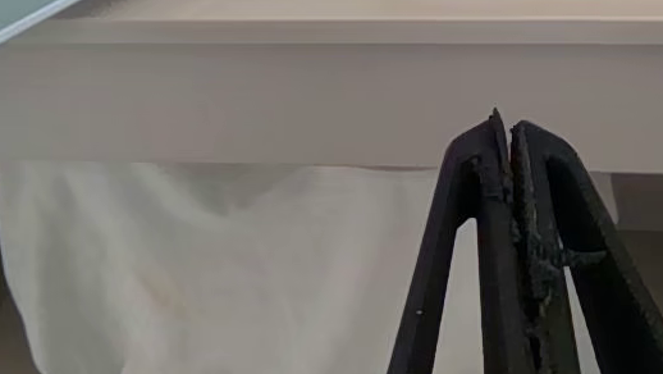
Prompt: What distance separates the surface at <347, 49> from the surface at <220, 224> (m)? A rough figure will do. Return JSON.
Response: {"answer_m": 0.29}

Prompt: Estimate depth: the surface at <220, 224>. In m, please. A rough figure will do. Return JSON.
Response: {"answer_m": 0.68}

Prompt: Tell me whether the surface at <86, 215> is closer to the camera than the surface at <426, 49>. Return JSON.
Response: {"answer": false}

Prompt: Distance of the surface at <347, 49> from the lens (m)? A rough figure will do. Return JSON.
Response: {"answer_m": 0.42}

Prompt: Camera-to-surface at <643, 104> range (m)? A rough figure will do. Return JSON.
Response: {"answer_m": 0.41}

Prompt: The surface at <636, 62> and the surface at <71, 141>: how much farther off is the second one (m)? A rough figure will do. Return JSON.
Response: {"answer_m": 0.12}

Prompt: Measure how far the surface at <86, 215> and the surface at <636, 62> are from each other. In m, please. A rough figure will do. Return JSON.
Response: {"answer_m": 0.47}

